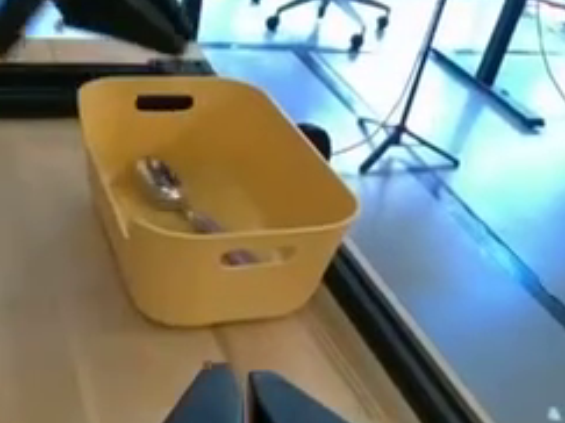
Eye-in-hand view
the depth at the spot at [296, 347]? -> 46.5 cm
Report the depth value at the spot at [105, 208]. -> 48.6 cm
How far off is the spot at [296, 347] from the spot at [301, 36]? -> 322.9 cm
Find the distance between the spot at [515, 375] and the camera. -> 185.9 cm
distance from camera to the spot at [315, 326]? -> 48.6 cm
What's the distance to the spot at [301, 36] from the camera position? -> 357.0 cm
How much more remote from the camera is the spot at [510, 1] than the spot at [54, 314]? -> 287.8 cm
